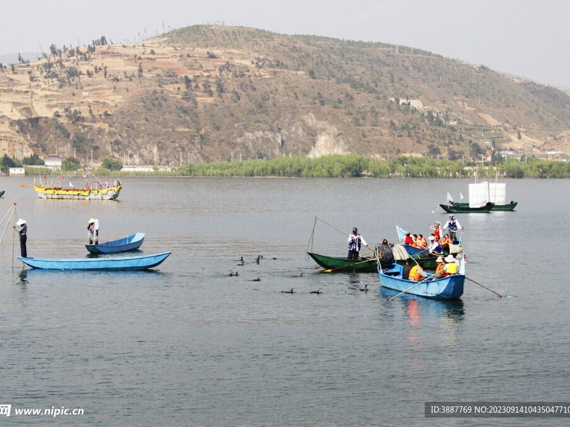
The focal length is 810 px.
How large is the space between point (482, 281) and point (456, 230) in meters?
20.3

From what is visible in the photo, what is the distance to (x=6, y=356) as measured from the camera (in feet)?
112

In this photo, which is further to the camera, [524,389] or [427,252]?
[427,252]

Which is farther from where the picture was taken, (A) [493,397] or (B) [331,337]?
(B) [331,337]

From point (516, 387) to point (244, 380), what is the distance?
1043cm

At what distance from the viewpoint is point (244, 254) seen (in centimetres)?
6758

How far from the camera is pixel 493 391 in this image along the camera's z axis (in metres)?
30.9

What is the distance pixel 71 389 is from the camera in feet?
99.5

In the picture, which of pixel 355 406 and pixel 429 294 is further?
pixel 429 294

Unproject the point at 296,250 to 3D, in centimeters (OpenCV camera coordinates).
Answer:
(105, 326, 7190)

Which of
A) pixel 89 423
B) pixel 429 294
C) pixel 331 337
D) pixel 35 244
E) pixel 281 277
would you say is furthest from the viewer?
pixel 35 244

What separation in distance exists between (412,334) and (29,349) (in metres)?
17.6

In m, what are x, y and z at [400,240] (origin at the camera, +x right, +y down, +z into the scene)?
(11.02, 2.56, 77.68)

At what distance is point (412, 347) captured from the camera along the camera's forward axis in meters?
36.7

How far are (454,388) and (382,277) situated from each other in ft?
62.1

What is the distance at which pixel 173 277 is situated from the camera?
180 ft

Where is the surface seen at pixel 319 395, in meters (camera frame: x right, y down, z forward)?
(1.28, 6.76, 30.23)

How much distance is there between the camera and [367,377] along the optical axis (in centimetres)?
3231

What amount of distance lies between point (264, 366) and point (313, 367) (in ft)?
6.59

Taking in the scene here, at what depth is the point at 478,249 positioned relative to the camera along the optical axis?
74.7 meters

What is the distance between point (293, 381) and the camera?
104 ft

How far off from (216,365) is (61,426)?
8095mm

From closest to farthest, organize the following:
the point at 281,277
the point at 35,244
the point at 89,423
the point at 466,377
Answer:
1. the point at 89,423
2. the point at 466,377
3. the point at 281,277
4. the point at 35,244
